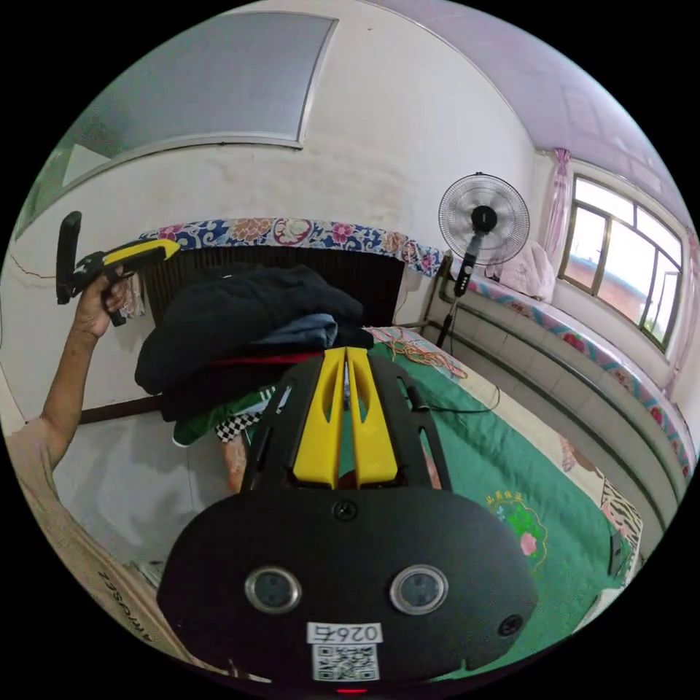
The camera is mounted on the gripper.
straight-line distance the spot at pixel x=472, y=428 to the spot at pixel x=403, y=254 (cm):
121
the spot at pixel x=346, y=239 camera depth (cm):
113
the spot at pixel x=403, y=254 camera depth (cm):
135
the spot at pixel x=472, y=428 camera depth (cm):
76
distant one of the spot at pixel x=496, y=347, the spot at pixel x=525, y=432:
spot at pixel x=496, y=347
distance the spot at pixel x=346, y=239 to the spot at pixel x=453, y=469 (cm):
128
